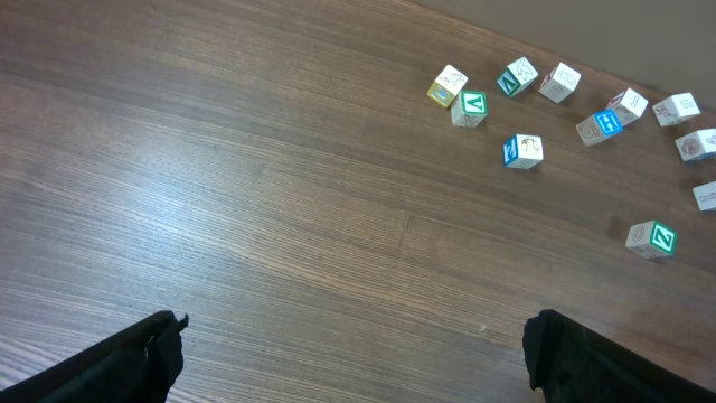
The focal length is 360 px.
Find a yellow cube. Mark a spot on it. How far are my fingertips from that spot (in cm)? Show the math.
Where the fingertips would meet: pixel (354, 331), depth ~ 9.5 cm
Yellow cube: pixel (451, 80), depth ~ 42.3 cm
Ahead = object depth - fingertip depth = 42.3 - 9.5 = 32.8 cm
Right of the fingertips ~ 10.9 cm
Down from the fingertips ~ -17.7 cm
Straight-line distance = sqrt(ahead**2 + right**2 + down**2) = sqrt(32.8**2 + 10.9**2 + (-17.7)**2) = 38.8 cm
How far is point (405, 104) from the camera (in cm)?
43.8
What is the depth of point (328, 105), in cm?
42.3
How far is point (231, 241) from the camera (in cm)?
36.2
